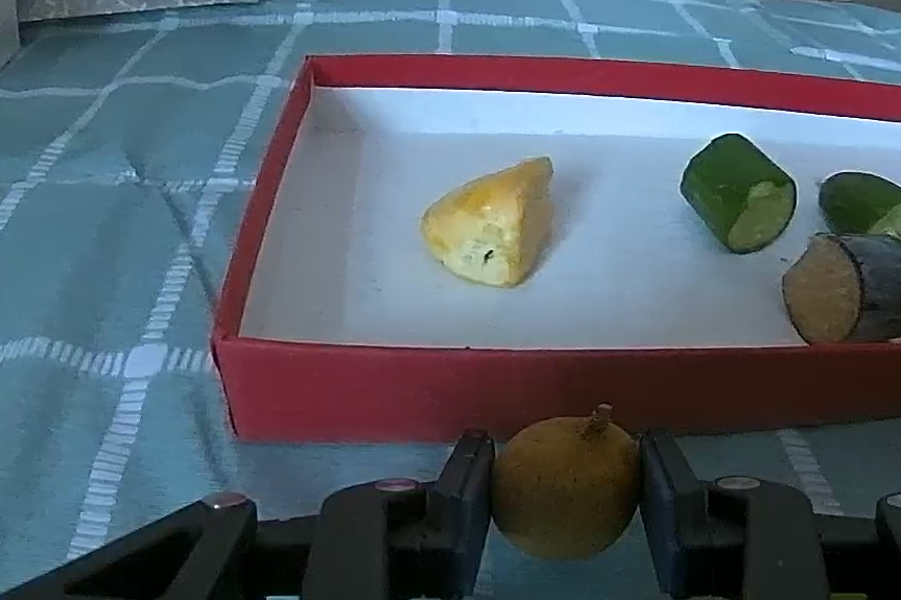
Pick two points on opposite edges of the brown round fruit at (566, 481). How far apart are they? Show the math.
Real size ≈ 2.6 cm
Edge pixels: (566, 416), (566, 560)
Size in the image = 560 - 416 = 144 px
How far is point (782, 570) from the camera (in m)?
0.078
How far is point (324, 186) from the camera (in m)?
0.280
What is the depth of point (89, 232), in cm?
24.1
